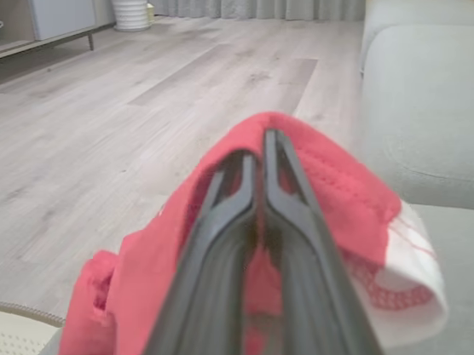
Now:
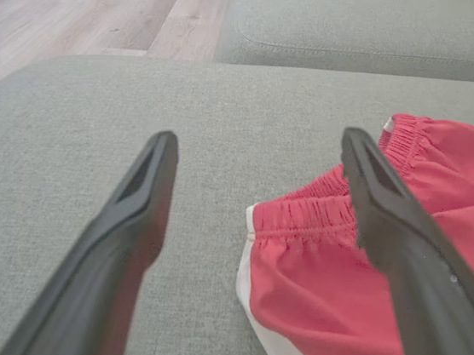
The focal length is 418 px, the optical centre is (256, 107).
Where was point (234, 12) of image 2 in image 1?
[382, 132]
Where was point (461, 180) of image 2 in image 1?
out of view
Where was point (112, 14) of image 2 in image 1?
[241, 114]
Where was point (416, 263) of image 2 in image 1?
on the gripper
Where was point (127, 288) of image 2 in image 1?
on the gripper
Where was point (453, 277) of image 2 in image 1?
on the gripper
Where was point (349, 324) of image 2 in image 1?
out of view
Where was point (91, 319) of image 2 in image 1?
on the gripper
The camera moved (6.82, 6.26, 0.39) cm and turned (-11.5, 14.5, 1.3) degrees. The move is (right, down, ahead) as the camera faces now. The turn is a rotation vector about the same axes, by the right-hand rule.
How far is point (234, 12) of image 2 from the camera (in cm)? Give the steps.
In image 1: (382, 132)
Lens distortion: small
With the camera's turn undone = (382, 132) rotated by (11.5, -14.5, -1.3) degrees = (272, 46)
Disparity in x = 272 - 234 = 38 px
Pixels from centre = 272 - 256 = 16 px
Depth = (focal length * move right - pixels from centre * move ahead) / disparity = (418 * 6.82 - 16 * 0.39) / 38 = (2850.76 - 6.24) / 38 = 2844.52 / 38 = 74.9 cm
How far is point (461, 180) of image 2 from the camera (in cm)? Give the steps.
In image 1: out of view, so can't triangulate
Depth by eye ≈ 25.3 cm
